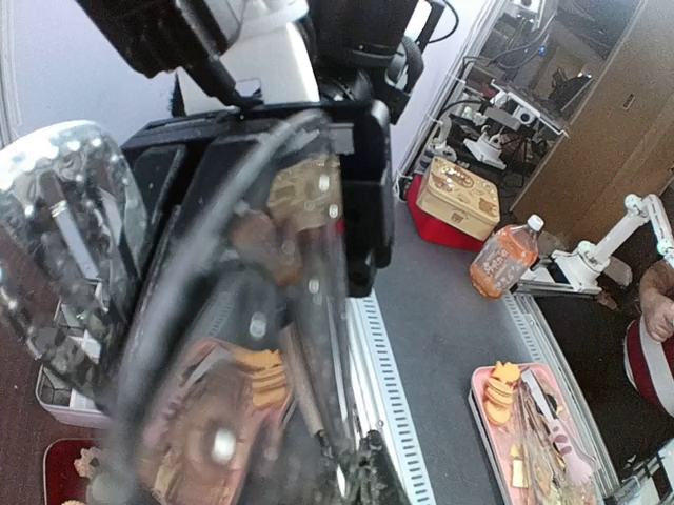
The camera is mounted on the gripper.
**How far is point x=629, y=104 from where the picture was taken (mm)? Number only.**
1787

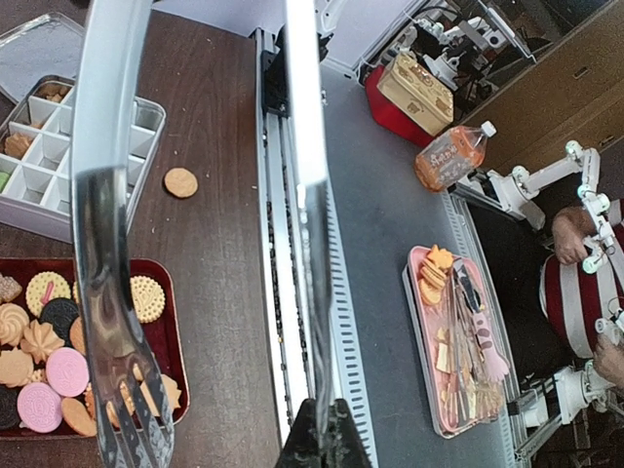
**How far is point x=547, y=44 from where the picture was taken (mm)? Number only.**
2004

